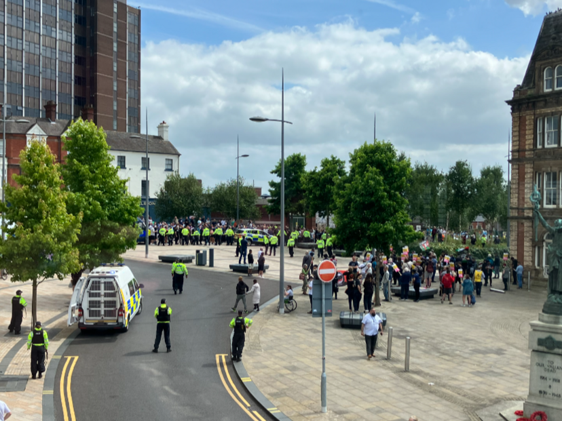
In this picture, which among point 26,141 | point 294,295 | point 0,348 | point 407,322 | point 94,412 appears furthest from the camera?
point 26,141

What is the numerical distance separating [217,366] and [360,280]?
40.8 feet

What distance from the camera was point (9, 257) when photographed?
69.5 ft

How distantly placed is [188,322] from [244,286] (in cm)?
271

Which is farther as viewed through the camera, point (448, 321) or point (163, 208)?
point (163, 208)

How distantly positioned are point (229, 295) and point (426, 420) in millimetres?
17154

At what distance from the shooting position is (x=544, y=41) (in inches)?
1547

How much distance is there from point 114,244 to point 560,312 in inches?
775

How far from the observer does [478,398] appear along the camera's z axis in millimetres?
15300

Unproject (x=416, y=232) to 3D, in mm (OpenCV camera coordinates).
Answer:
(6184, 992, 29489)

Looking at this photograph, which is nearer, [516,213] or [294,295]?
[294,295]

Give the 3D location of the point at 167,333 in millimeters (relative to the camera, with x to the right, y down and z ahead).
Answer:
(-3347, 3616, 18919)

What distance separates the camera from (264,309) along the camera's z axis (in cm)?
2663

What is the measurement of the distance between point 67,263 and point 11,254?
1.80 metres

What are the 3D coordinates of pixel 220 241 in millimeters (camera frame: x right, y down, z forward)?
(-5072, 2577, 54293)

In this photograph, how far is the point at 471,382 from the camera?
16.8 metres

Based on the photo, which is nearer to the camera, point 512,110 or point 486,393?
point 486,393

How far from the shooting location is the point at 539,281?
37.6 meters

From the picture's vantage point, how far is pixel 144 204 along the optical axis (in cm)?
7134

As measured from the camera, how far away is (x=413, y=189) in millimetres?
75794

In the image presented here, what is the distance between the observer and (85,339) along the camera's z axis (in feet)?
67.2

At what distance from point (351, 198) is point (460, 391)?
559 inches

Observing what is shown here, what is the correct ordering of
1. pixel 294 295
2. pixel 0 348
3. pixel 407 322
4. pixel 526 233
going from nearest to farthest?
1. pixel 0 348
2. pixel 407 322
3. pixel 294 295
4. pixel 526 233
